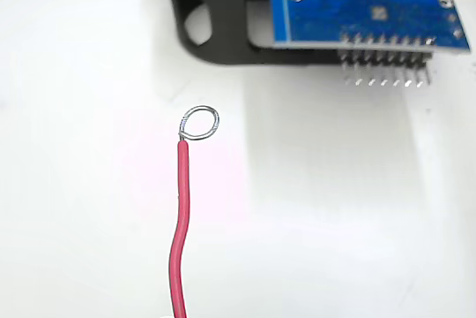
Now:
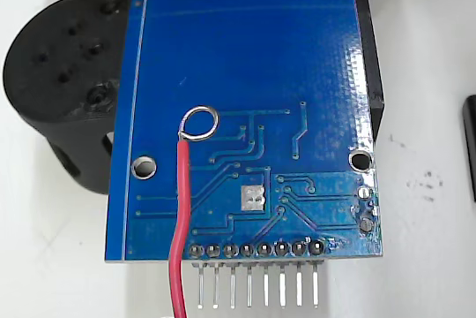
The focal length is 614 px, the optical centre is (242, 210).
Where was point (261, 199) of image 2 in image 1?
[384, 14]
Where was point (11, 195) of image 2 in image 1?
[131, 69]
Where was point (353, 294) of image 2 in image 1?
[431, 136]
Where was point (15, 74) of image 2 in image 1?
out of view
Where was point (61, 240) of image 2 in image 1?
[182, 99]
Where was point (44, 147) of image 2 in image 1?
[161, 36]
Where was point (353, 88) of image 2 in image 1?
out of view
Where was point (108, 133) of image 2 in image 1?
out of view
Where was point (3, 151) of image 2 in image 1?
[121, 39]
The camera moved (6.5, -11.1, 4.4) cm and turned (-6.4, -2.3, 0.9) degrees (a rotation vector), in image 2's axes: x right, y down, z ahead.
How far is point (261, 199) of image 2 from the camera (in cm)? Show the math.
Match in image 1: (384, 14)
Lens distortion: too large to triangulate
Depth by eye ≈ 19.2 cm
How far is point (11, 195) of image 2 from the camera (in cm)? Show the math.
Match in image 1: (131, 69)
Lens distortion: too large to triangulate
Depth by eye ≈ 29.0 cm
